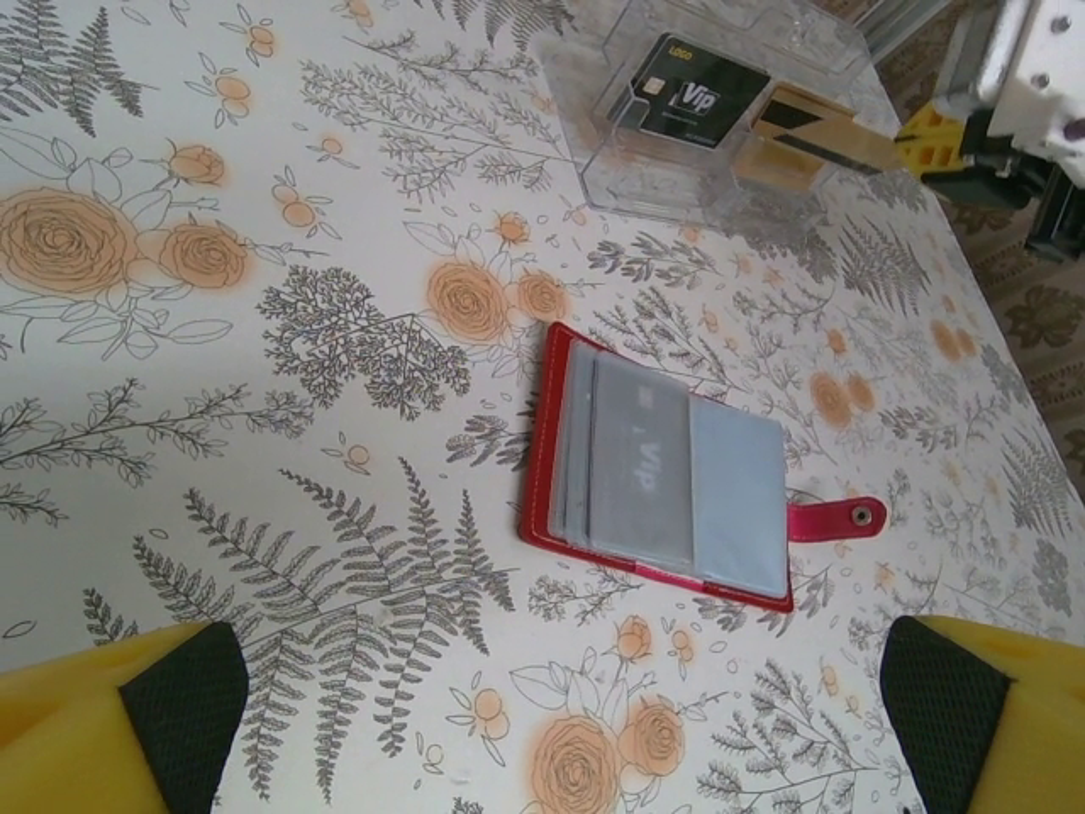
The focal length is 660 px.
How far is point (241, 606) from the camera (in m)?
0.202
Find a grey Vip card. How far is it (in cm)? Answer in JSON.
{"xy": [641, 482], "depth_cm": 29.7}
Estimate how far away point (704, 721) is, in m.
0.280
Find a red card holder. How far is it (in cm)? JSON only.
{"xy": [853, 518], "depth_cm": 34.0}
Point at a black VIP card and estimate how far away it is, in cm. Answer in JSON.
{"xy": [699, 92], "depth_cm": 36.6}
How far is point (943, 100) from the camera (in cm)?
26.4
